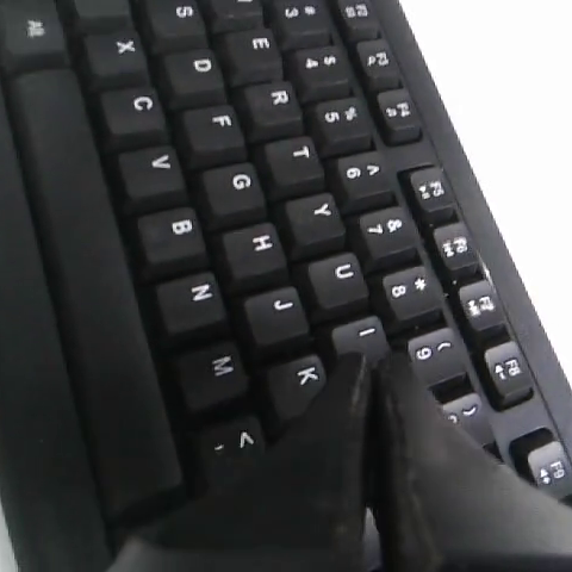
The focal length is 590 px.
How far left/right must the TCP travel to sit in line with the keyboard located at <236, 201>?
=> Left 3.7 cm
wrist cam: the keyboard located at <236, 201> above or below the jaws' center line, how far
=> Up 3.2 cm
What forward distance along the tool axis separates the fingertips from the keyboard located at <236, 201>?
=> 5.8 cm
